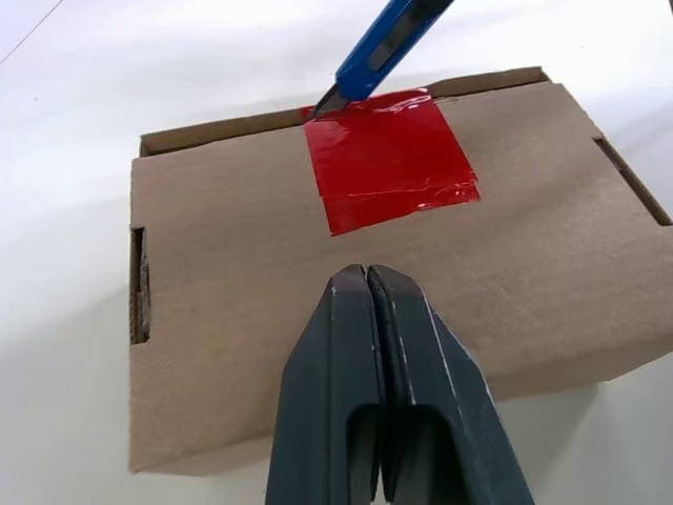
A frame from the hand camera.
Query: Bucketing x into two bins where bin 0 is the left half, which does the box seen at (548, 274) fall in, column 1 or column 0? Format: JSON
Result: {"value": "column 1"}
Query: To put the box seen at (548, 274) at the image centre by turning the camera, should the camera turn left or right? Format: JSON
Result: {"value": "right"}
